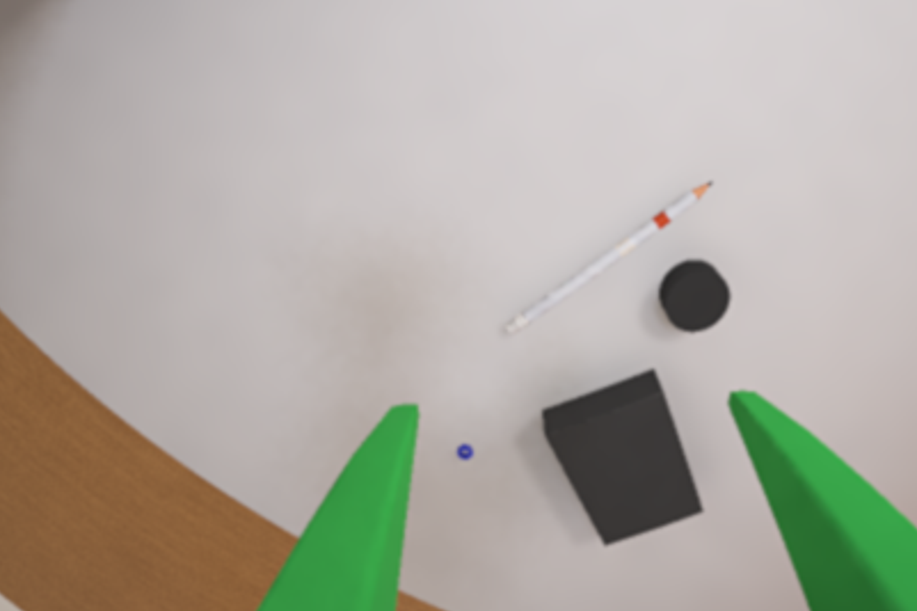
I'm aiming for the cap at column 694, row 296: left or right from here?
(a) left
(b) right
(b) right

Does the end effector need a leftward or rightward shift to align with the box at column 623, row 458?
(a) left
(b) right
(b) right

What is the two-direction offset between the gripper axis and the spot at column 421, row 522?
(a) left by 7.2cm; up by 27.0cm
(b) left by 7.2cm; down by 27.0cm
(c) right by 7.2cm; up by 27.0cm
(d) right by 7.2cm; down by 27.0cm
(b) left by 7.2cm; down by 27.0cm

Should the TCP slide left or right to align with the pen at column 607, row 259?
(a) left
(b) right
(b) right

Estimate how far from the lens the cap at column 694, row 296 is.
(a) 30.2cm
(b) 14.3cm
(a) 30.2cm

